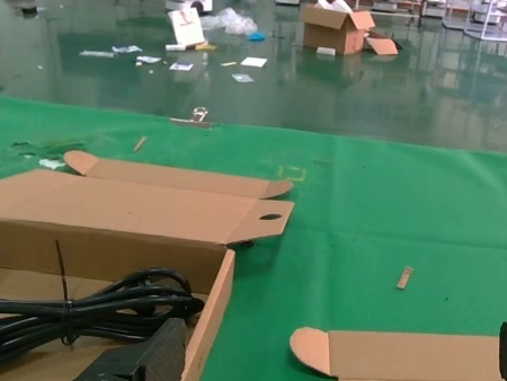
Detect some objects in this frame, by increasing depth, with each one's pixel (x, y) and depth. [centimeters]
open cardboard box: [346, 33], 409.3 cm
clear plastic bag: [229, 19], 478.4 cm

